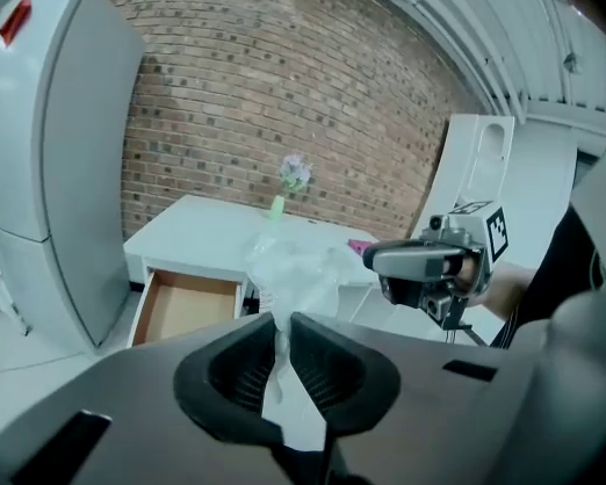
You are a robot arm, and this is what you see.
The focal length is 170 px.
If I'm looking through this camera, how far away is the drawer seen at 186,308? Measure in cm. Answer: 54.4
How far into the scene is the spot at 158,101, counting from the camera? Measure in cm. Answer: 57.9
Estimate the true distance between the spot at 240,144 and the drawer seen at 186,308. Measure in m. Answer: 0.865
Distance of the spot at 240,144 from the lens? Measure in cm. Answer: 85.5
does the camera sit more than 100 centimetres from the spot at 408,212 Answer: Yep.
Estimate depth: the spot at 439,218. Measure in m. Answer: 0.210
